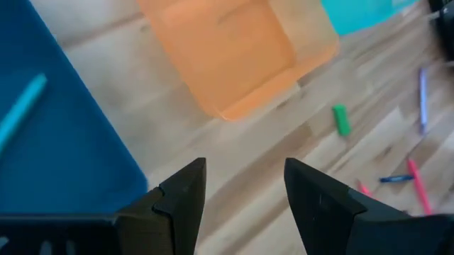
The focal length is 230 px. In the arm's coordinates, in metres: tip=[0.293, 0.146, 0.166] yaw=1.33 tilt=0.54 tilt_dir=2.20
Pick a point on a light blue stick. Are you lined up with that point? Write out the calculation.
Light blue stick: pixel (20, 110)
Going straight down, the gripper lands at: (183, 153)
Error right in the picture ≈ -0.158 m
Error up in the picture ≈ 0.045 m
Picture right, in the arm's axes = (cos(yaw), sin(yaw)) = (cos(1.33), sin(1.33)) = (0.238, 0.971)
Picture up, in the arm's axes = (-sin(yaw), cos(yaw)) = (-0.971, 0.238)
Move = error right × picture right + error up × picture up = -0.158 × (0.238, 0.971) + 0.045 × (-0.971, 0.238) = (-0.081, -0.143) m
New position = tip + move = (0.293, 0.146) + (-0.081, -0.143) = (0.212, 0.003) m
Distance to move = √((-0.081)² + (-0.143)²) = 0.164 m
Lined up (within 0.02 m)? 0.164 ≥ 0.02, so no
